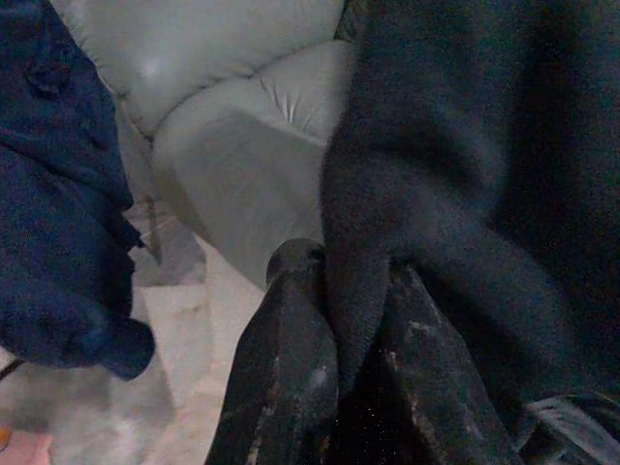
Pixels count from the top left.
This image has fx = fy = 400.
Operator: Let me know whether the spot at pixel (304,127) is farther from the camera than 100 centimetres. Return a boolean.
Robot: false
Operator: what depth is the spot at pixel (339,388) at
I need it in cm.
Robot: about 6.3 centimetres
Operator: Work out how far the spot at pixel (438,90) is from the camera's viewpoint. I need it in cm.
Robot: about 8.0 centimetres
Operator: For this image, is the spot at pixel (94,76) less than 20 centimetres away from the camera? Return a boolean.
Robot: false
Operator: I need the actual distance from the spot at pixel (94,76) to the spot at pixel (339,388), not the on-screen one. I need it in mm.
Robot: about 497 millimetres
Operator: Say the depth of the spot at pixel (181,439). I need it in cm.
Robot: about 75.0 centimetres
